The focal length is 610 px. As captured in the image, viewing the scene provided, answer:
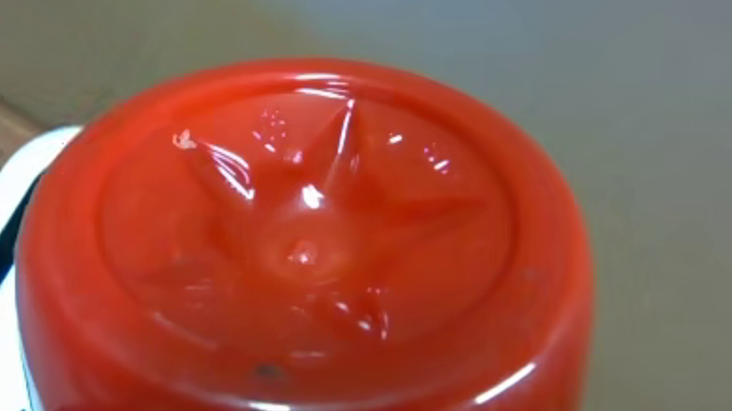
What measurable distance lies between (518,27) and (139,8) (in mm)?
114

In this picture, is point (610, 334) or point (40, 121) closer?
point (40, 121)

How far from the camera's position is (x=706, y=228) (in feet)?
0.70

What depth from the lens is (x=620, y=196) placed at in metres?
0.21

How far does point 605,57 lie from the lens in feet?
0.56

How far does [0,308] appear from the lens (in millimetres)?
138

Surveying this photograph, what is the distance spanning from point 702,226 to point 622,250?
1.06 inches

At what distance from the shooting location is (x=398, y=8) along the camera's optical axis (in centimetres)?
16.9

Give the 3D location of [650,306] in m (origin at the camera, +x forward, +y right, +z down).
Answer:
(0.251, 0.109, 0.039)

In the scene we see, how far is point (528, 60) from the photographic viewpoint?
0.17 m

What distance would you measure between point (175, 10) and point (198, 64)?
0.070ft

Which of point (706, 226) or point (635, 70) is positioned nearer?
point (635, 70)

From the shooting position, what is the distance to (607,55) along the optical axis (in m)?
0.17

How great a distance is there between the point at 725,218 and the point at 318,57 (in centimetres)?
13.9

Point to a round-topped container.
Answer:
(305, 276)

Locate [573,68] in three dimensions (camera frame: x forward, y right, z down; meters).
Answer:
(0.174, 0.057, -0.038)

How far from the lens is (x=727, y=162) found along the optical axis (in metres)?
0.19

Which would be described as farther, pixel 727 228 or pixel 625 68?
pixel 727 228
